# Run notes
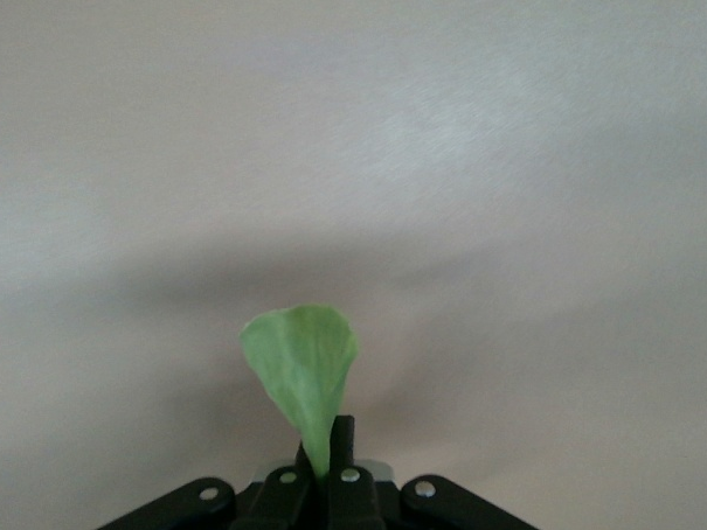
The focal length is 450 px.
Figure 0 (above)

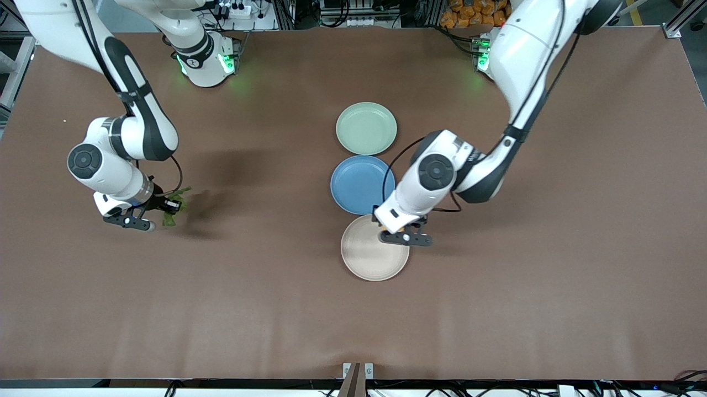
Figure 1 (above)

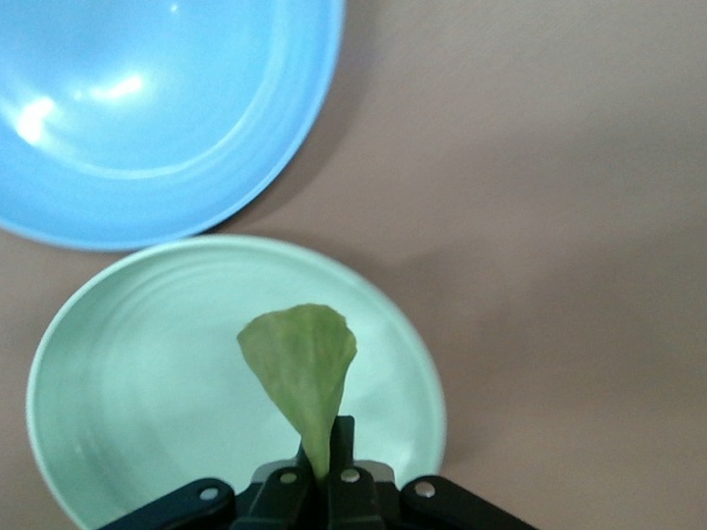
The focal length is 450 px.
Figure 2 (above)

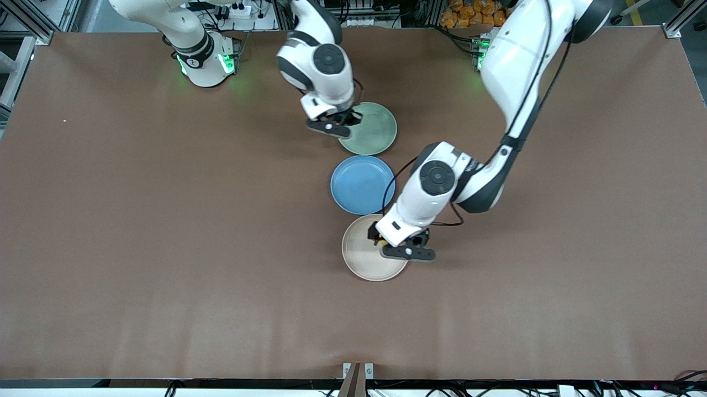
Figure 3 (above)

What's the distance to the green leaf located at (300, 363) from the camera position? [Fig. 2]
13.2 cm

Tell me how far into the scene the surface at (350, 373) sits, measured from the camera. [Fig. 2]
22.5 cm

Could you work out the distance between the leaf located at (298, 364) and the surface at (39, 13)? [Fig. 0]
18.6 cm

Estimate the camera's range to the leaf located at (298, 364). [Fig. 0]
13.7 cm

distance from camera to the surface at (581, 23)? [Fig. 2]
18.6 cm

